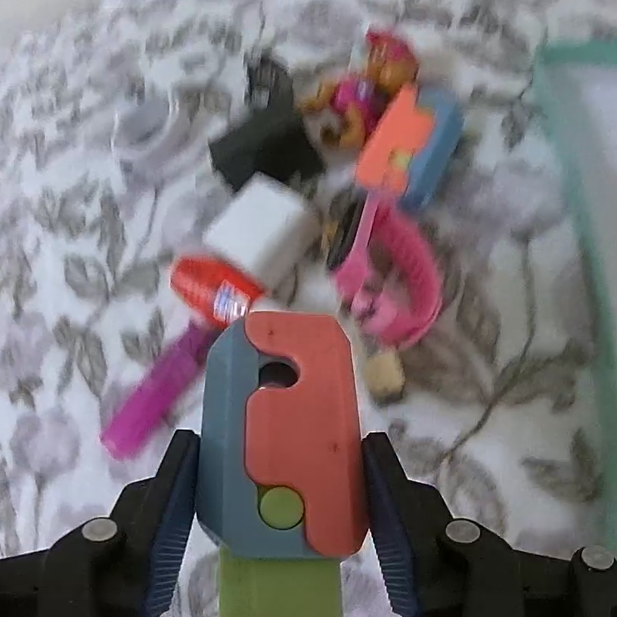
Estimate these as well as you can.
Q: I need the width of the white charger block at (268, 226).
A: 0.045 m.
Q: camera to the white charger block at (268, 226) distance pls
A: 0.220 m.
